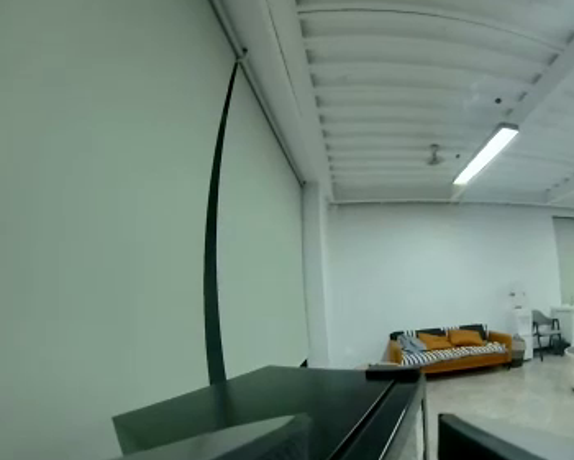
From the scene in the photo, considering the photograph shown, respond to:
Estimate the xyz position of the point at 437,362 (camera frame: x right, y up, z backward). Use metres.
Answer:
(1.869, -1.684, -2.471)

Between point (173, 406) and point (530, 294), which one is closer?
point (173, 406)

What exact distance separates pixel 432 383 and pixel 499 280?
2.16 metres

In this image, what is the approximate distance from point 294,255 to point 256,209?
0.95 m

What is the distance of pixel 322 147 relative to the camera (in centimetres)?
284.5

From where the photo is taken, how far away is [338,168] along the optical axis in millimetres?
3391

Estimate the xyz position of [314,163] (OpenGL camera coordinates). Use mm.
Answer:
(267, 717, -2751)

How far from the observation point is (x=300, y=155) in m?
2.56

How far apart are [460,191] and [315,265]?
2507mm

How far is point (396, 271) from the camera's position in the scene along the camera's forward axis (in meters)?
3.52

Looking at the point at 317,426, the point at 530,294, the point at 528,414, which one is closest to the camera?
the point at 317,426

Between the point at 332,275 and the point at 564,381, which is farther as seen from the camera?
the point at 332,275

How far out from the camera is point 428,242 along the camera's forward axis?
350.4cm

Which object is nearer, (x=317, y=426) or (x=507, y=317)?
(x=317, y=426)

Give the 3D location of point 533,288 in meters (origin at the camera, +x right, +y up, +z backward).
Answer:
(4.095, -0.773, -2.742)

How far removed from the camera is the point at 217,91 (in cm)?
128.0

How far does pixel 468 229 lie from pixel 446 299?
1275mm

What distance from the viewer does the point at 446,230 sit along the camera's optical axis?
11.393ft

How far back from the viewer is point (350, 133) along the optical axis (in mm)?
2678

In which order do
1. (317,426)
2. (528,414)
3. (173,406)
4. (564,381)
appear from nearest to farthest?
(317,426) → (173,406) → (528,414) → (564,381)

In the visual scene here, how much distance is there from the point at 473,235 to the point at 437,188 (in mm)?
1010

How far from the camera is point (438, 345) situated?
9.080ft

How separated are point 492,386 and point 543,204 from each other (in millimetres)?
3529
